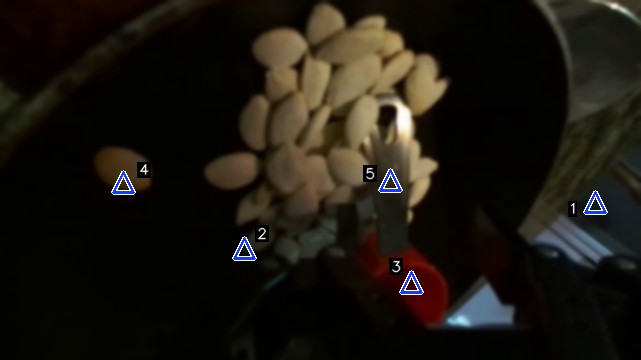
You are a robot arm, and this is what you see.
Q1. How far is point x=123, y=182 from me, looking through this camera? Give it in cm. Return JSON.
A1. {"value_cm": 12.6}

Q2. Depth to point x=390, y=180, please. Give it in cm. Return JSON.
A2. {"value_cm": 16.4}

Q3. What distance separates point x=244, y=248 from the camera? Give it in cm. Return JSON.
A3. {"value_cm": 17.2}

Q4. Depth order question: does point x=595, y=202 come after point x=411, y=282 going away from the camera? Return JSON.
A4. {"value": true}

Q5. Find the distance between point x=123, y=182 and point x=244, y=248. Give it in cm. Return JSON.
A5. {"value_cm": 6.0}

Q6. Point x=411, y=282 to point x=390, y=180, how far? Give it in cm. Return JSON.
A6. {"value_cm": 4.3}

